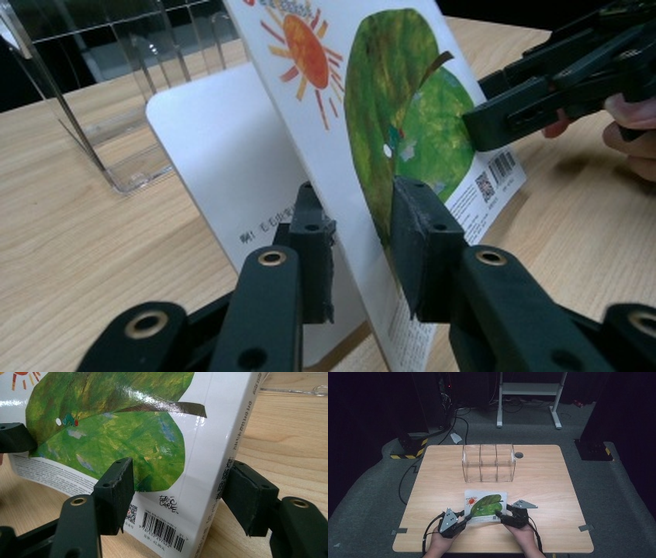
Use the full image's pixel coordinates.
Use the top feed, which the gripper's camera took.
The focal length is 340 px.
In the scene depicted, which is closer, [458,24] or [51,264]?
[51,264]

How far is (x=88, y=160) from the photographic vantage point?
29.4 cm

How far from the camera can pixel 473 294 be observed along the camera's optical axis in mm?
63

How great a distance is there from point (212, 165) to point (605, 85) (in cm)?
17.7

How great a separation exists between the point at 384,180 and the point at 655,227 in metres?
0.186

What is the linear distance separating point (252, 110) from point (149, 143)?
0.204 m

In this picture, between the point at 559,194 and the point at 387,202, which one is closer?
the point at 387,202

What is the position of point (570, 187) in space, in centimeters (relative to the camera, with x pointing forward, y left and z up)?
(22.2, -16.1, -0.1)

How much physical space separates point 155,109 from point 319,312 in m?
0.104

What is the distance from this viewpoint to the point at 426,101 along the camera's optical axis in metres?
0.166

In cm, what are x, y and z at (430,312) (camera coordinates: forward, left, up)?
(7.9, -2.4, -3.0)

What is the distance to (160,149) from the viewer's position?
296mm

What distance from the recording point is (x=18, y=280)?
7.80 inches

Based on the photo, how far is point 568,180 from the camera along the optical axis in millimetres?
227

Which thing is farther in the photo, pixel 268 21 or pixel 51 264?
pixel 51 264

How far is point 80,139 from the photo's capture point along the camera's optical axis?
0.221 meters

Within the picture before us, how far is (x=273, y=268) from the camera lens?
66 mm

